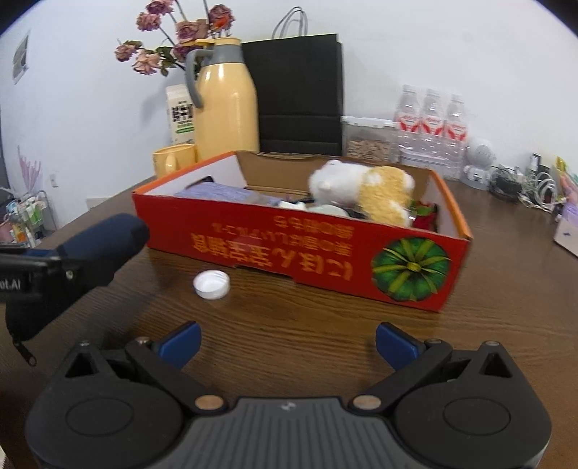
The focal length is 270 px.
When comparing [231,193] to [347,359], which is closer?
[347,359]

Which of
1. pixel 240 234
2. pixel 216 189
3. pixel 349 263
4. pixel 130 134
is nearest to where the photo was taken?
pixel 349 263

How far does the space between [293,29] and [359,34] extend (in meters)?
0.18

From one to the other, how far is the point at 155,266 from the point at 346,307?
0.657 ft

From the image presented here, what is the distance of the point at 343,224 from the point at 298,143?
1.559 ft

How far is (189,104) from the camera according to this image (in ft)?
1.83

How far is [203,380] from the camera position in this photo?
0.15m

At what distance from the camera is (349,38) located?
1.639 ft

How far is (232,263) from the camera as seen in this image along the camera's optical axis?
25.5 cm

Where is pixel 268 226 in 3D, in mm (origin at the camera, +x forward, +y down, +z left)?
(212, -27, 17)

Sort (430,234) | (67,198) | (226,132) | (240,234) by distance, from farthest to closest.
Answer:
(67,198)
(226,132)
(240,234)
(430,234)

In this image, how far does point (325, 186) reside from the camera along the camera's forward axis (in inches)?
11.42

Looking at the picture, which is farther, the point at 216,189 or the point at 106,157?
the point at 106,157

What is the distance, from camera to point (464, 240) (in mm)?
159

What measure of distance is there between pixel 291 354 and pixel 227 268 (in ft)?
0.39

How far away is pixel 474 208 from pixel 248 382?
494 millimetres

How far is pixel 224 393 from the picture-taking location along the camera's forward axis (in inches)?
5.83

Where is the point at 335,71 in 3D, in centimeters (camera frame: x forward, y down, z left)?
(47.1, -41.0, -9.8)

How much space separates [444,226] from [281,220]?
0.16 metres

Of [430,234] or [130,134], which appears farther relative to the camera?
[130,134]

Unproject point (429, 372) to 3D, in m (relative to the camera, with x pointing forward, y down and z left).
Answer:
(0.067, 0.033, -0.041)

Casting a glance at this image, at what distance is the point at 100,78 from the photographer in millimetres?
711

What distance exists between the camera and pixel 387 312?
205mm
